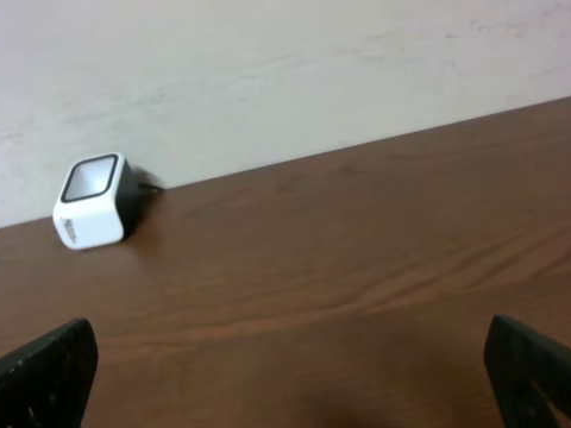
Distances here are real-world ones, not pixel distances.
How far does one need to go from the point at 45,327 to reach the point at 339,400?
0.31 meters

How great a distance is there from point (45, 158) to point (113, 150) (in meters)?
0.11

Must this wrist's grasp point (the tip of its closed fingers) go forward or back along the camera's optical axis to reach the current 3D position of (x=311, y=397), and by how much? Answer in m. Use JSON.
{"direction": "forward", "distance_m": 0.172}

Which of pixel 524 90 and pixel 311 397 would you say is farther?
pixel 524 90

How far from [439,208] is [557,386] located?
37.6cm

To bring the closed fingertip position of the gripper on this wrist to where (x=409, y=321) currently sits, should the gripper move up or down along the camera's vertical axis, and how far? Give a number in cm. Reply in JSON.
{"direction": "down", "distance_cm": 5.0}

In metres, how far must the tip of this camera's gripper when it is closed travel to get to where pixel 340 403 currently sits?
0.19

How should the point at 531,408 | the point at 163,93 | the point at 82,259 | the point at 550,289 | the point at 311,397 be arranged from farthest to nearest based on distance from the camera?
the point at 163,93, the point at 82,259, the point at 550,289, the point at 311,397, the point at 531,408

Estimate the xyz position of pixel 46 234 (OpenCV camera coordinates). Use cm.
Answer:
(-36.1, 3.1, 58.2)

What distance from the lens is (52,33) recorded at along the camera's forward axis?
1.642 ft

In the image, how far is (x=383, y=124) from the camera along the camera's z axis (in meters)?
0.59

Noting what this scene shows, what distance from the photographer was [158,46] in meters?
0.51

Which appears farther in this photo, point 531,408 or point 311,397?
point 311,397

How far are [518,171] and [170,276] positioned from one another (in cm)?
42.0

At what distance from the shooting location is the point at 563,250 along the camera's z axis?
0.33 meters

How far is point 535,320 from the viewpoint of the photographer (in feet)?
0.92

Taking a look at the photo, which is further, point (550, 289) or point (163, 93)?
point (163, 93)

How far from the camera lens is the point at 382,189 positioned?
485 millimetres

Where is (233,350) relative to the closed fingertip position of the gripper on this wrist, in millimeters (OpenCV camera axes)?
(-43, 78, 223)

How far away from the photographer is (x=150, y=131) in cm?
57.1

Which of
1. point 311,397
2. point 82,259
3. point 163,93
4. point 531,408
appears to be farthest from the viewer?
point 163,93

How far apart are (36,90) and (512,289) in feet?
2.04

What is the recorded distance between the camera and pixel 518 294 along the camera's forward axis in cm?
30.4

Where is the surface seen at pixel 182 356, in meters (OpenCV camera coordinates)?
(-0.086, 0.119, 0.323)

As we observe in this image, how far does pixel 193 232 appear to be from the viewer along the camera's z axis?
1.612 ft

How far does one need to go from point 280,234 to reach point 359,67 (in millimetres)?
275

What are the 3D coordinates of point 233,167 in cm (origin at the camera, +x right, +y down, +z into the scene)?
(-8.1, -7.4, 60.6)
